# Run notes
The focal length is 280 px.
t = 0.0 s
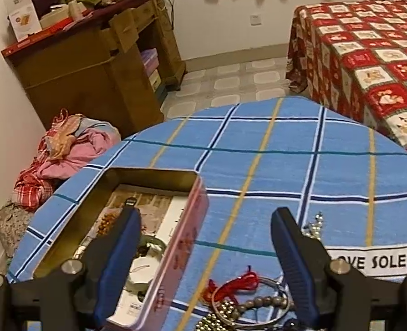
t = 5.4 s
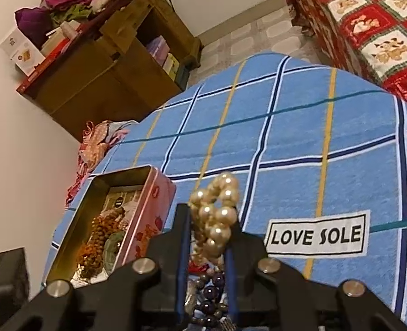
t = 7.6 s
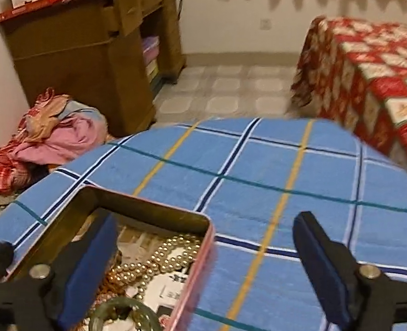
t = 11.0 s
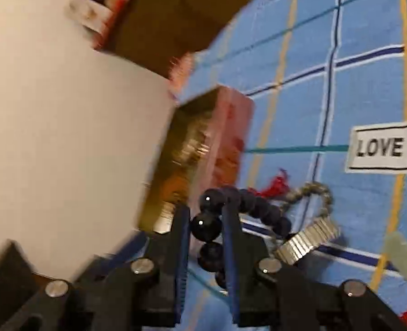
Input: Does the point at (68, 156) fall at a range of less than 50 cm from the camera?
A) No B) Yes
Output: A
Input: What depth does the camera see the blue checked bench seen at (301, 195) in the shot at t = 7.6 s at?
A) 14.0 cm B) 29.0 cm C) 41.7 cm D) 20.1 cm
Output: B
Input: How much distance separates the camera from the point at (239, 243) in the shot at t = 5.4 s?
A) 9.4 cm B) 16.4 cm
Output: A
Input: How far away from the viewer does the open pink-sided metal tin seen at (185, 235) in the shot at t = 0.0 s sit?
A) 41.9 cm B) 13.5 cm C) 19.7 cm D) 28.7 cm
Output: D
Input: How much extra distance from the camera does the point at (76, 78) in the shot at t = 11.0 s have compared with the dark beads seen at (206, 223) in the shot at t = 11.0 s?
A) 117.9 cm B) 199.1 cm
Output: A
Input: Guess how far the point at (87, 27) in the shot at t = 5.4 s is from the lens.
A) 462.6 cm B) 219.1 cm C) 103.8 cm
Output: C
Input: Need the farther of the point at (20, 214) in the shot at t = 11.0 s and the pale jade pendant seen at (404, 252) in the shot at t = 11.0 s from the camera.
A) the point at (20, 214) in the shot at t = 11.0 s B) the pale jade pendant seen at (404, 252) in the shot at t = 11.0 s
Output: A
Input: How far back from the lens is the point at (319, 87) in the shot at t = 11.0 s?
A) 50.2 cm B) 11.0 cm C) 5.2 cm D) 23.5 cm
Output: D
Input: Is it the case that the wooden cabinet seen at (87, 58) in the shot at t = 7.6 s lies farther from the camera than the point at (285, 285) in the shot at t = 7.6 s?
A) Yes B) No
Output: A
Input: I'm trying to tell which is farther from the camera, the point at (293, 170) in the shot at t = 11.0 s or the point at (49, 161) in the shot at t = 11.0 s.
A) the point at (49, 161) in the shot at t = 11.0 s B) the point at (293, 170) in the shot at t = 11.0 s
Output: A
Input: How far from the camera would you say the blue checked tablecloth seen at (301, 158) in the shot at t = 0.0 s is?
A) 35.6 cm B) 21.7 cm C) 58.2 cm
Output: A
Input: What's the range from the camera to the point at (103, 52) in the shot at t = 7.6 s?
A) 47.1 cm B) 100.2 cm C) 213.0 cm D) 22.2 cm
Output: B
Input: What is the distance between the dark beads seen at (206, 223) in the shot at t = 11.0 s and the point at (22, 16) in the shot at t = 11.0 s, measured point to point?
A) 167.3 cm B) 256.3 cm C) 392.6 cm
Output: A
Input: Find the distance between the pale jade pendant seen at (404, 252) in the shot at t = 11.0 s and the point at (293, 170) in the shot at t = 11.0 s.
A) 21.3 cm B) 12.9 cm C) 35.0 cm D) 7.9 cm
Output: B
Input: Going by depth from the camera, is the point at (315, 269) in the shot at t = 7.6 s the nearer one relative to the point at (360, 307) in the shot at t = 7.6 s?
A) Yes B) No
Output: B
